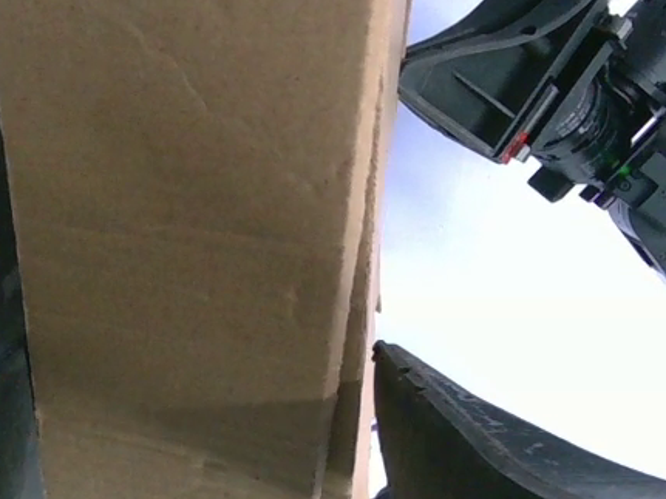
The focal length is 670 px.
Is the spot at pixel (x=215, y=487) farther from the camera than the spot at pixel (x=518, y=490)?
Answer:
Yes
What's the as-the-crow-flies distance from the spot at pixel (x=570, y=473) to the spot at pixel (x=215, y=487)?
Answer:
0.066 meters
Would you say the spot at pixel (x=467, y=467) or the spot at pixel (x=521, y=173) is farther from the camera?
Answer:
The spot at pixel (x=521, y=173)
